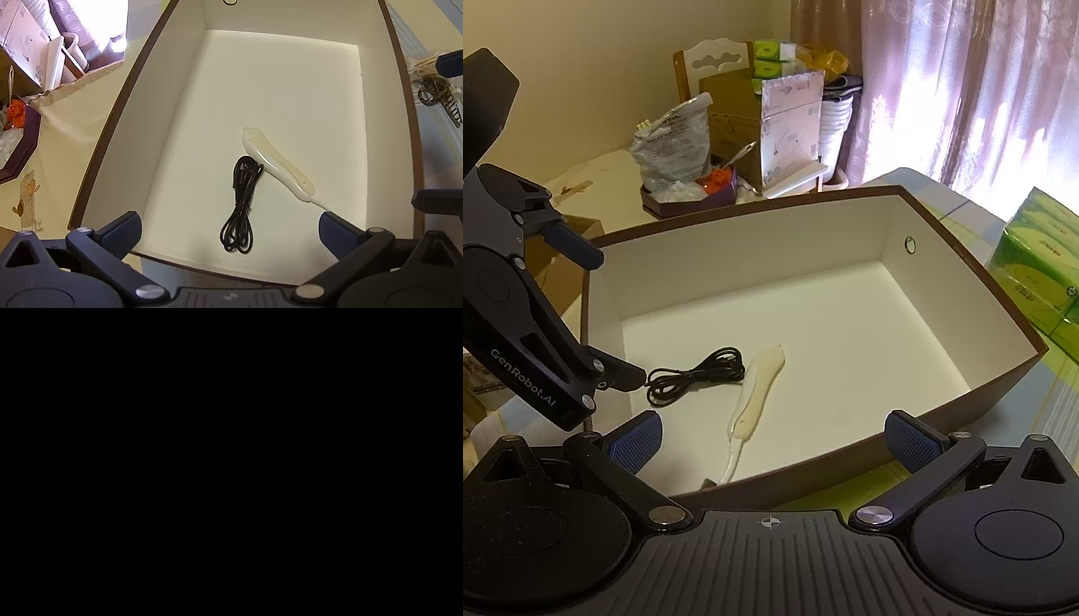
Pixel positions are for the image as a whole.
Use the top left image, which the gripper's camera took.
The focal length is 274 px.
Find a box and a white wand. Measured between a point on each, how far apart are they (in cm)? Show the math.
Box: at (177, 46), depth ≈ 31.1 cm
White wand: at (278, 164), depth ≈ 28.7 cm
Difference in the image plane ≈ 18.2 cm
Depth difference = 31.1 - 28.7 = 2.4 cm
Straight-line distance = √(difference in the image plane² + depth difference²) = √(18.2² + 2.4²) = 18.4 cm
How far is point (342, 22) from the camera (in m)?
0.334
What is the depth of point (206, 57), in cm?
37.8
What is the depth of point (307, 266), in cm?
24.8
